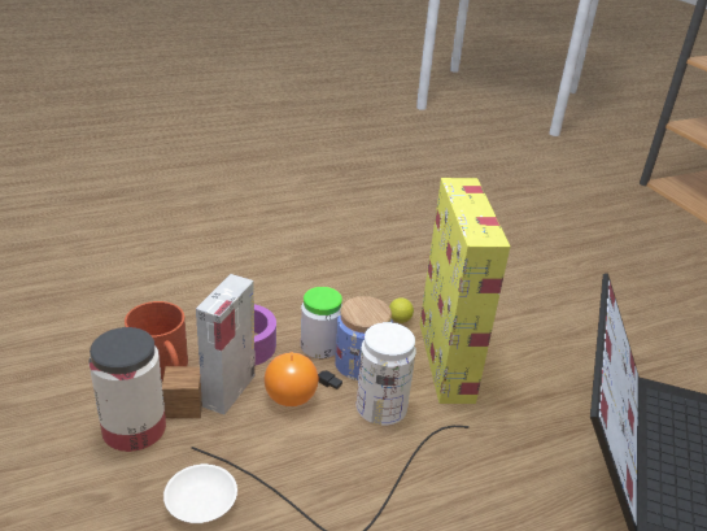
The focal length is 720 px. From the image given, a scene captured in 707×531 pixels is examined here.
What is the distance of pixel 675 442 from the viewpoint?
1.03 m

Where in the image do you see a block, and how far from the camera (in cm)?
[182, 392], 99.3 cm

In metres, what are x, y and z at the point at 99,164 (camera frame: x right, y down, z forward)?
(-0.587, -0.233, 1.666)

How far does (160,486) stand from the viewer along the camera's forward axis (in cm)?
92.0

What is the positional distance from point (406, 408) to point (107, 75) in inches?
61.98

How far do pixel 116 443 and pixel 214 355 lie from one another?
0.564 ft

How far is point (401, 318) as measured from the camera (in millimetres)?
1217

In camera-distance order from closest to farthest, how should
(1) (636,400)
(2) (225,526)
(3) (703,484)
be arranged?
1. (2) (225,526)
2. (3) (703,484)
3. (1) (636,400)

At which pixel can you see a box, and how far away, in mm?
[226, 343], 974 mm

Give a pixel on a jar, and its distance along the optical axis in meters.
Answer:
[127,388], 0.897 meters

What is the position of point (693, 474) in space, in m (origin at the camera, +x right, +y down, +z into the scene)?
(0.458, 0.282, 0.983)

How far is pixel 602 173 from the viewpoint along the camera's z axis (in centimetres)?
180.1

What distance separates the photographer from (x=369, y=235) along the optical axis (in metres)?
1.48

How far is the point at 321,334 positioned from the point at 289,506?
28.7 cm

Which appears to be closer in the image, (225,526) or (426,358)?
(225,526)

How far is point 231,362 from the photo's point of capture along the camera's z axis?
1007 mm

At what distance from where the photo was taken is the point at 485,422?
41.56 inches

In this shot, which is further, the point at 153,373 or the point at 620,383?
the point at 620,383

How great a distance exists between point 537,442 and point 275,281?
54.4 cm

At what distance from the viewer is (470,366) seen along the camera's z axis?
1.04m
